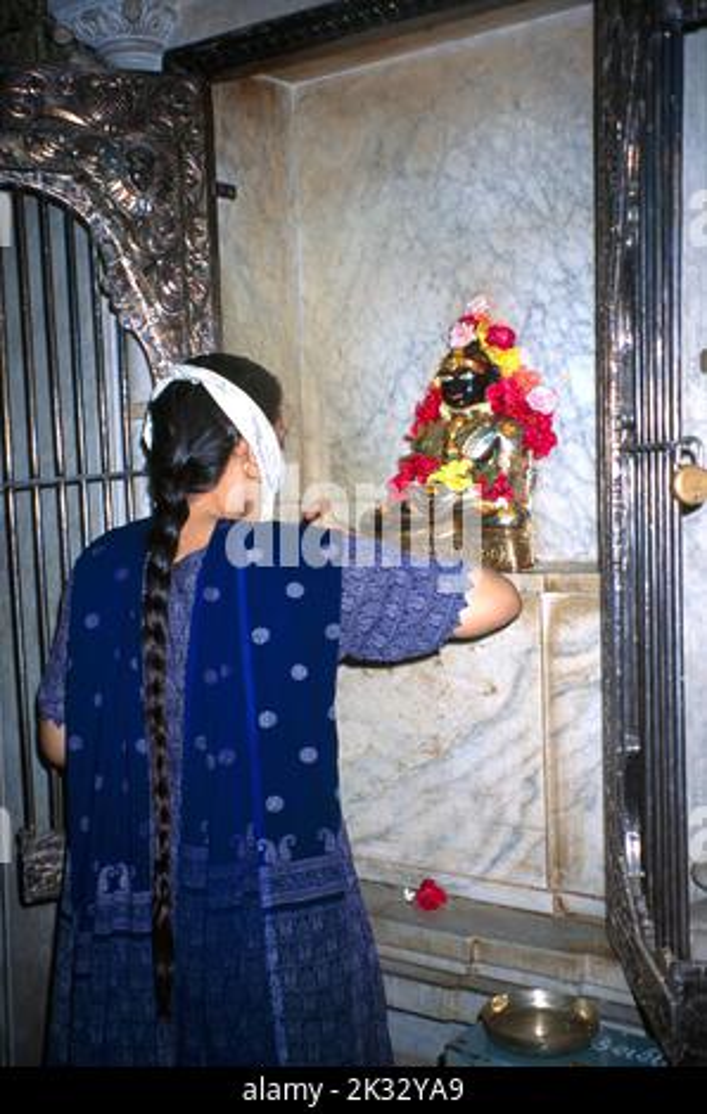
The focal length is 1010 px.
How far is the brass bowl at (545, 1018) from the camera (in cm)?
255.7
